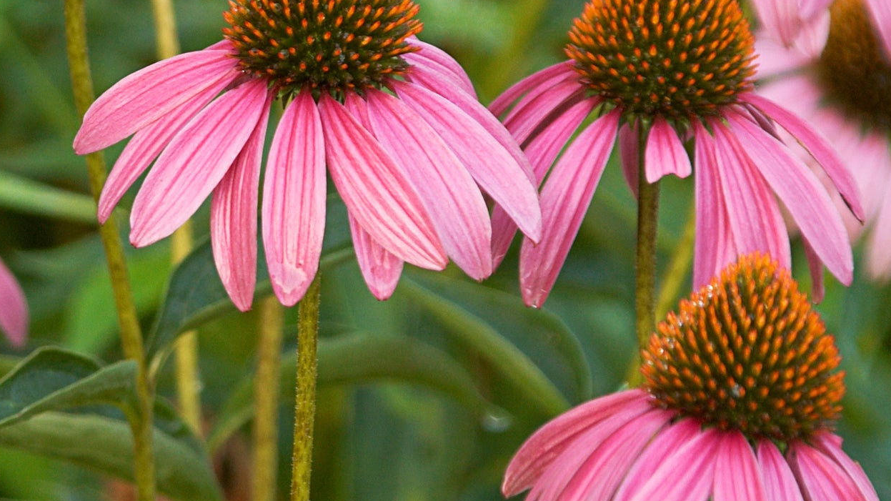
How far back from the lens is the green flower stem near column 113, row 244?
~45.4 cm
